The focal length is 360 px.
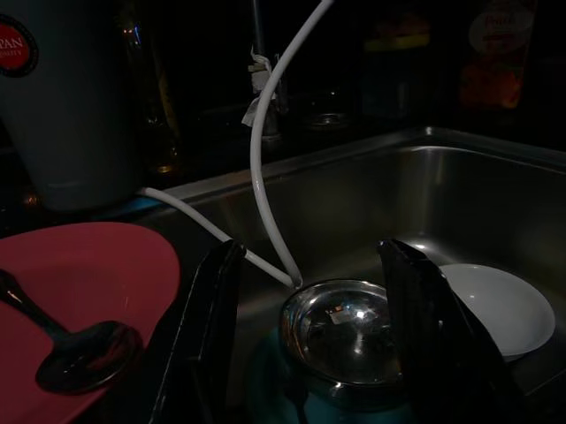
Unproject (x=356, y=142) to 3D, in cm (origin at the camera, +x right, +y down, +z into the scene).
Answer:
(10.3, -9.4, 52.0)

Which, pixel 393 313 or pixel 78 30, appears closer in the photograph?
pixel 393 313

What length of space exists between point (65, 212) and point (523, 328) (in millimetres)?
513

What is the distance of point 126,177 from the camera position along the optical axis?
377mm

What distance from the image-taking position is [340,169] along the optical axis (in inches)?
19.42

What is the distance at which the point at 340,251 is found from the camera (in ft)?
1.714

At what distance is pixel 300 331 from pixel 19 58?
0.360 meters

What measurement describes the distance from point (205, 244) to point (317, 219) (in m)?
0.153

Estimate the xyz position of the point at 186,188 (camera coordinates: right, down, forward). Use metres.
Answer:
(-0.118, -0.023, 0.433)

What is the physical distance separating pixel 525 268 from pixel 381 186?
0.210 meters

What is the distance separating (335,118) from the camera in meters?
0.561

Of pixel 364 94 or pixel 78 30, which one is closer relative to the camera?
pixel 78 30

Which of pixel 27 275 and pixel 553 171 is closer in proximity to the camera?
pixel 27 275

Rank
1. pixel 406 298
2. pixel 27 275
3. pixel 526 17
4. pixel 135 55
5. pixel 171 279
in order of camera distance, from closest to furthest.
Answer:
pixel 406 298
pixel 171 279
pixel 27 275
pixel 135 55
pixel 526 17

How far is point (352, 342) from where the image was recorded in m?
0.406

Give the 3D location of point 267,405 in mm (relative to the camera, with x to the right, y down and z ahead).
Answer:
(-18, 200, 361)

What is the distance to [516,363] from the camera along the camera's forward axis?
0.378 metres

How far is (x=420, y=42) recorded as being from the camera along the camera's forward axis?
53.3cm

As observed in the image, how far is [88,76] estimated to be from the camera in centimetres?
32.6

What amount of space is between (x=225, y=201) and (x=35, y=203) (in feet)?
0.672

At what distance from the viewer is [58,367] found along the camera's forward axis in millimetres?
156

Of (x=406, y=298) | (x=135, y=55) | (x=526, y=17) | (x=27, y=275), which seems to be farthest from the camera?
(x=526, y=17)

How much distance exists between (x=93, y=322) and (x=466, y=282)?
0.442 metres
